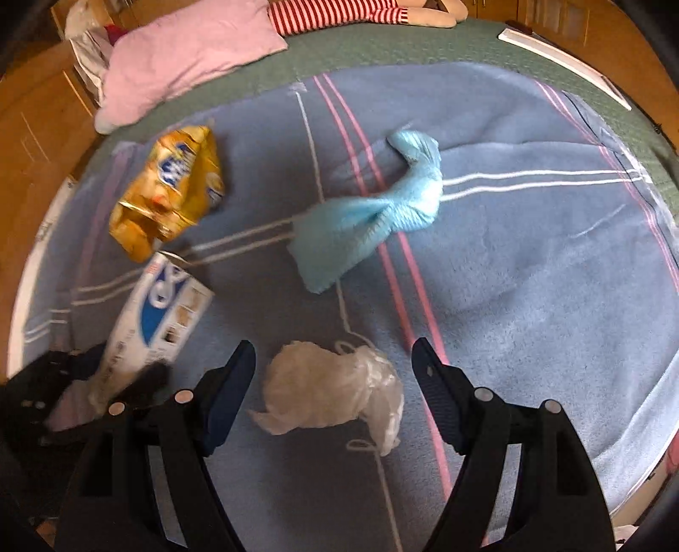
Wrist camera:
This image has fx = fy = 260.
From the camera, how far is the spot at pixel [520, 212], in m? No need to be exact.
0.15 m.
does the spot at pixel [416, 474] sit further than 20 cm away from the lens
No.
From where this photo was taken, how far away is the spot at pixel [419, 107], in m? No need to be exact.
0.22 m.
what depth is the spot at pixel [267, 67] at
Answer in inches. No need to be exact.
15 in.
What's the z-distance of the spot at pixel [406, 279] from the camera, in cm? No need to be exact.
14 cm.
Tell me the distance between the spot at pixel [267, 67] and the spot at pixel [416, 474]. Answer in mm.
593 mm.
